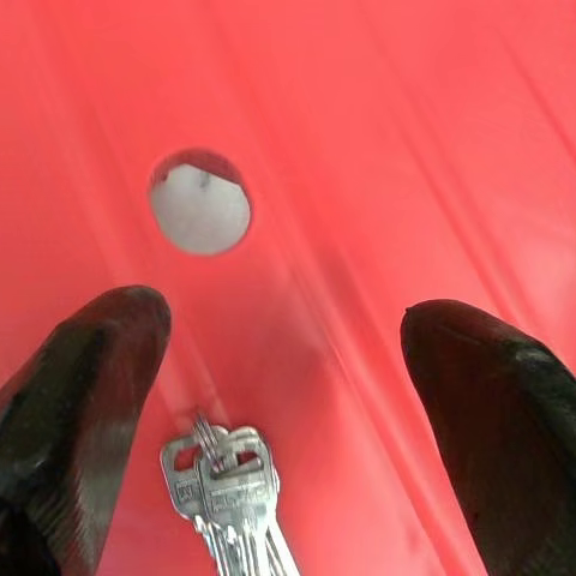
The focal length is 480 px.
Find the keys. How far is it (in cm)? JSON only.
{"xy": [229, 491], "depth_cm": 11.6}
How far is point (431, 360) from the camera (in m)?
0.09
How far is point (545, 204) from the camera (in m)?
0.15
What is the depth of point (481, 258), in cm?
14.1
